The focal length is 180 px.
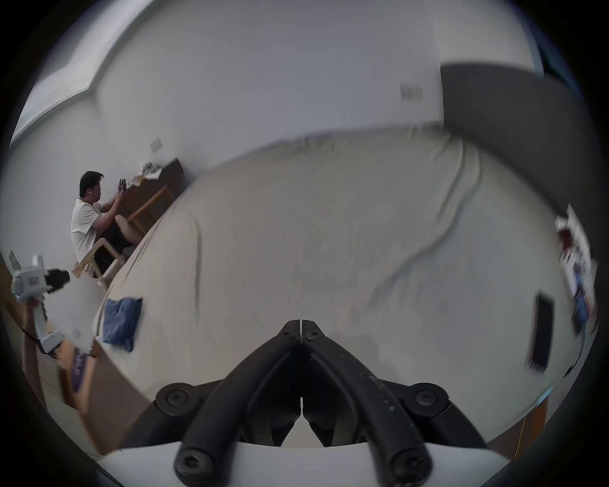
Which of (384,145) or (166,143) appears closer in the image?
(384,145)

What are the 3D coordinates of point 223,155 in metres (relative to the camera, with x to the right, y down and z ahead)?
(-0.678, -0.745, 1.296)

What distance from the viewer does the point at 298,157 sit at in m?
0.853

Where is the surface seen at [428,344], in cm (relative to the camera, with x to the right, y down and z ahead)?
(18.3, 14.8, 19.8)

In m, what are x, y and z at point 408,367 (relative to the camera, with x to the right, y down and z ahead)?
(0.146, 0.174, 0.186)

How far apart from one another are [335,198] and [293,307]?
1.082 ft

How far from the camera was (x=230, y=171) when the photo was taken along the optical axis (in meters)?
1.050

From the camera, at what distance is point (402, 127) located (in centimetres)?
94.5

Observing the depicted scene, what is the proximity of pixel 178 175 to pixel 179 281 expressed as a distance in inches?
57.59

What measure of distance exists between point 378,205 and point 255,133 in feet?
3.854

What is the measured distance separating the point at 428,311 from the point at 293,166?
0.758m

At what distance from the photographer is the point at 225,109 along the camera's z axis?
40.11 inches

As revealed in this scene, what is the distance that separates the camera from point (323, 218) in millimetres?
453

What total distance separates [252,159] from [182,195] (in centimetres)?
56.1

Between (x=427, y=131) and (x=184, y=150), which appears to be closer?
(x=427, y=131)

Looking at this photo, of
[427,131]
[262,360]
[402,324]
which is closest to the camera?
[262,360]

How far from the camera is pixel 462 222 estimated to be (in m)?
0.322

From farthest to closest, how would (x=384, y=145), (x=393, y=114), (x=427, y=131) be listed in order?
(x=393, y=114), (x=427, y=131), (x=384, y=145)

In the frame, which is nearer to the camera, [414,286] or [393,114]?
[414,286]

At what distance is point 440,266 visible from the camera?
0.275m

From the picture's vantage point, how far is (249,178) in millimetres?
824

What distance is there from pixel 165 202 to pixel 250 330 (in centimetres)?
147.7

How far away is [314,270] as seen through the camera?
348 millimetres
